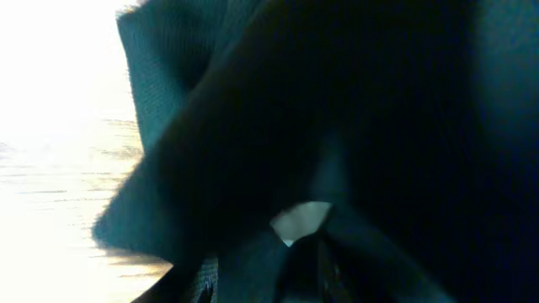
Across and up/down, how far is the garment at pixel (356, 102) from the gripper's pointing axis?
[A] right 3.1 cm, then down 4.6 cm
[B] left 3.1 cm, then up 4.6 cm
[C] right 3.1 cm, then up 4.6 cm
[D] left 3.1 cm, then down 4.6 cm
[C]
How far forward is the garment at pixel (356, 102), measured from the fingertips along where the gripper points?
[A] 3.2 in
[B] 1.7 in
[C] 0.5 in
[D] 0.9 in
[D]
